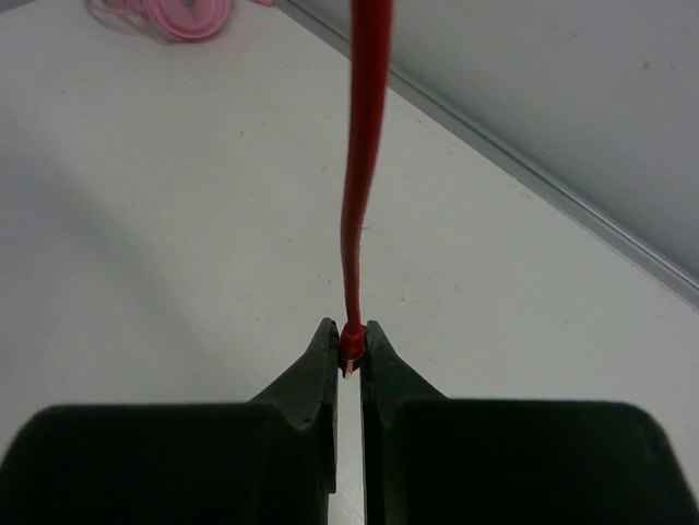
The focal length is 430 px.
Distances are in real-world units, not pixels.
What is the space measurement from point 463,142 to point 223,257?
1.034ft

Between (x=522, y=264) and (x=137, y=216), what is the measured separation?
1.307 ft

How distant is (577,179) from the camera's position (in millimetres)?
526

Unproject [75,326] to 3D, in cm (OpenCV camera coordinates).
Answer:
(-24.4, 5.3, 37.2)

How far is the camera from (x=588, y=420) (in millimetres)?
33

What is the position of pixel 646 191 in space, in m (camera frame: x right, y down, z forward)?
(0.327, -0.083, 0.478)

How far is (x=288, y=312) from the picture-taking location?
39.8 centimetres

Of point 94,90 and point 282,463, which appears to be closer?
point 282,463

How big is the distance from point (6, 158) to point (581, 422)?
1.909 ft

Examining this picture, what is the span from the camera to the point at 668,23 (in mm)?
381

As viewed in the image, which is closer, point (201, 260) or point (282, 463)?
point (282, 463)

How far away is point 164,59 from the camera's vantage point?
1.781ft

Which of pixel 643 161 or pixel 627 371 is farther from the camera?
pixel 643 161

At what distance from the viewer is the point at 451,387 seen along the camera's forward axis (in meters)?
0.379

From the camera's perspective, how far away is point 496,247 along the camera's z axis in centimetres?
45.4

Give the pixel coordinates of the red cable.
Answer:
(360, 164)

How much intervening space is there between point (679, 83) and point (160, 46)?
0.592 metres

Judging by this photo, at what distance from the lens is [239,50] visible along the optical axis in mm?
563
